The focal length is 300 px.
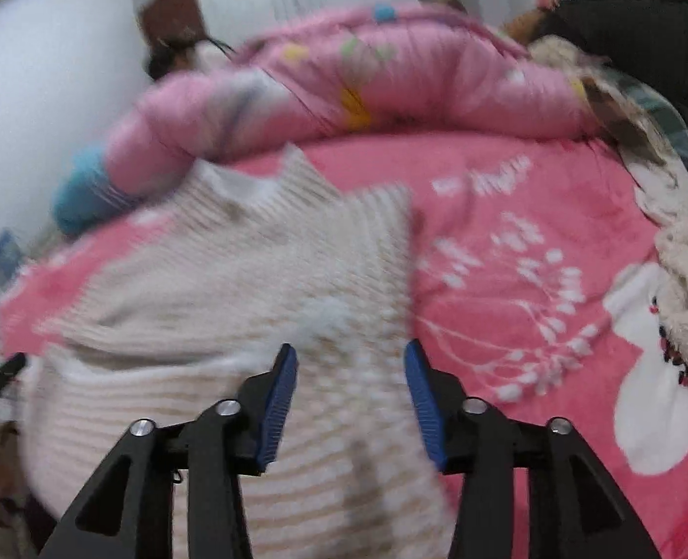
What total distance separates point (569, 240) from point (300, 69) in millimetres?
552

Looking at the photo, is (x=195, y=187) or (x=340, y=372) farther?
(x=195, y=187)

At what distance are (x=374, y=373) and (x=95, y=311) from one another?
0.341 m

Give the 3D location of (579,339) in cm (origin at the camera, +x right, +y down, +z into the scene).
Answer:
(15.9, 4.1, 15.7)

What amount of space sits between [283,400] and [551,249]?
10.03 inches

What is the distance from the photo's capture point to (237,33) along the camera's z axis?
66.76 inches

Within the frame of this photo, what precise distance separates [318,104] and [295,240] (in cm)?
39.3

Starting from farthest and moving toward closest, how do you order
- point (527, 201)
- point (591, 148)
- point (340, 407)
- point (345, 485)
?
point (591, 148) → point (527, 201) → point (340, 407) → point (345, 485)

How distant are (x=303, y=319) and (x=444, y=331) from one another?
3.70 inches

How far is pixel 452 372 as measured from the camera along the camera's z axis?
17.8cm

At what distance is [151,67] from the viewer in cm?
99.0

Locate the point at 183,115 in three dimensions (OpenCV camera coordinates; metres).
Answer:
(-0.364, -0.368, 0.540)

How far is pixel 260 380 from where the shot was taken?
0.091m

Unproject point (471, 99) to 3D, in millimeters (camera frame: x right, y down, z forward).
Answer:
(221, -312, 424)

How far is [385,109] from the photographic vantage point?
0.519 metres

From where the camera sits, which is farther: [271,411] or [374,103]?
[374,103]

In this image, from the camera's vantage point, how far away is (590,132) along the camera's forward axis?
348 millimetres

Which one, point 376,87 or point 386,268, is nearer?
point 386,268

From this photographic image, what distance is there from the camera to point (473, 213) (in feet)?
0.932

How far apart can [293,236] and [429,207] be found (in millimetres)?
143

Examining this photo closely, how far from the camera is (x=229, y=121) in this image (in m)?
0.569

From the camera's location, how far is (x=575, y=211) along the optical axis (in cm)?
25.6

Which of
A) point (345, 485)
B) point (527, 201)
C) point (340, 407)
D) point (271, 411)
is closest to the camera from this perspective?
point (271, 411)
